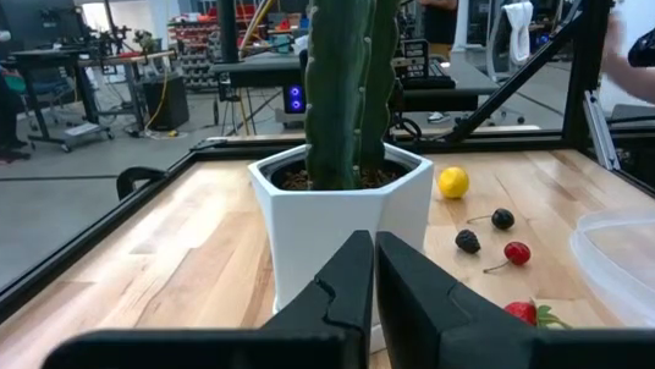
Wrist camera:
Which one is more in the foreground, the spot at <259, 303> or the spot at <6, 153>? spot at <259, 303>
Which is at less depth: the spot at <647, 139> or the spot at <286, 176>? spot at <286, 176>
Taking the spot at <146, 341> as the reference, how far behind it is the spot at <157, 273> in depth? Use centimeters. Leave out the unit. 38.5
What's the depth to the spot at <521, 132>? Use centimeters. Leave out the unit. 83.4
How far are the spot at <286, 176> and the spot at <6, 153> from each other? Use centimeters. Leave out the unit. 485.0
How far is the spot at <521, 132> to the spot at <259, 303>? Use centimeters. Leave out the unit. 70.3
